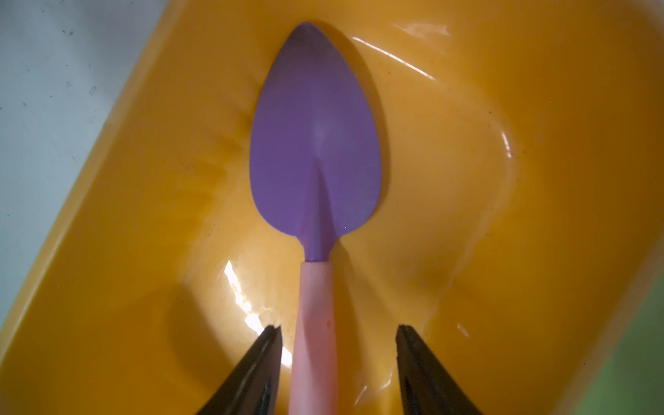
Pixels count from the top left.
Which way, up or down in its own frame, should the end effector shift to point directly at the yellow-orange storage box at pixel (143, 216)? The gripper should go up.
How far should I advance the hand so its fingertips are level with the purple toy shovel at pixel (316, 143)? Approx. 5.8cm.
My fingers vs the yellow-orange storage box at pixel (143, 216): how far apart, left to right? Probably 7.9cm to the left.
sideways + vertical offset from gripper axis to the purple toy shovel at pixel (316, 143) It's 0.9cm to the left and 6.1cm up in the gripper's frame.
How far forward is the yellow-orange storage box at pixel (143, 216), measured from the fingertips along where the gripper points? Approximately 2.1cm.
